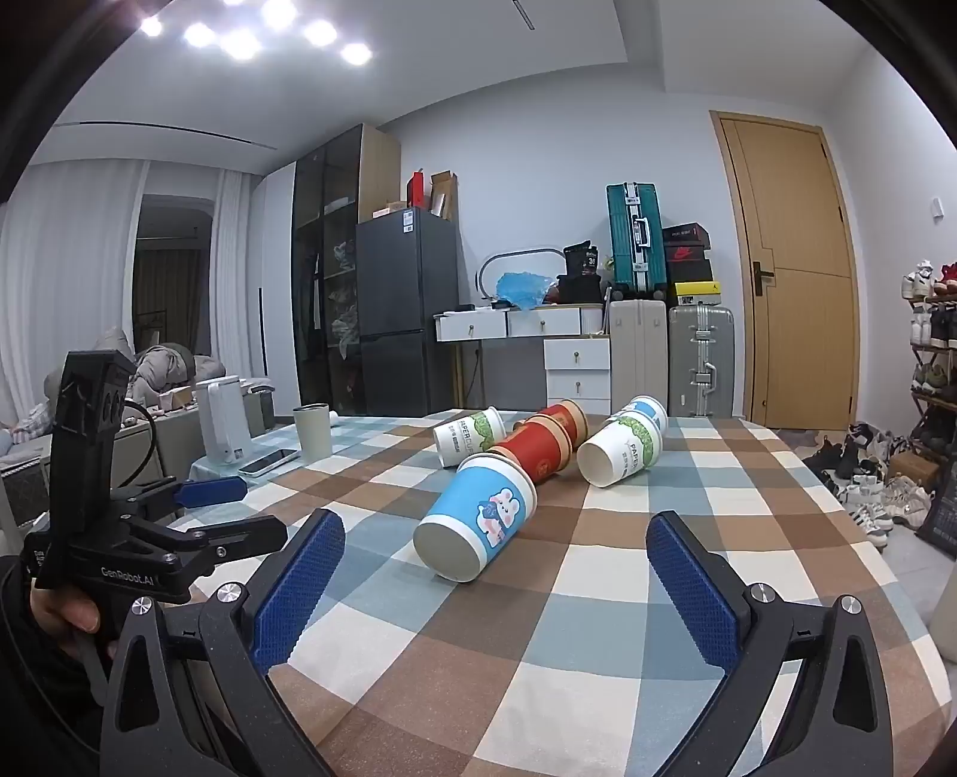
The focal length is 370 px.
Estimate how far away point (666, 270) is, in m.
1.67
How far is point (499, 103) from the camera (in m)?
2.06
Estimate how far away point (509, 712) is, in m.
0.13
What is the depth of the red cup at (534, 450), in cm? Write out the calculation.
Physical span ~ 6.2 cm
Edge pixels: (517, 428), (552, 473)
Span in pixels = sqrt((552 - 517)**2 + (473 - 428)**2) = 57 px
Depth = focal length * physical span / span in pixels = 370 * 6.2 / 57 = 40.2 cm
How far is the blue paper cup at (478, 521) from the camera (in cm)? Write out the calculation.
Physical span ~ 5.7 cm
Edge pixels: (443, 492), (506, 543)
Span in pixels = sqrt((506 - 443)**2 + (543 - 492)**2) = 81 px
Depth = focal length * physical span / span in pixels = 370 * 5.7 / 81 = 26.0 cm
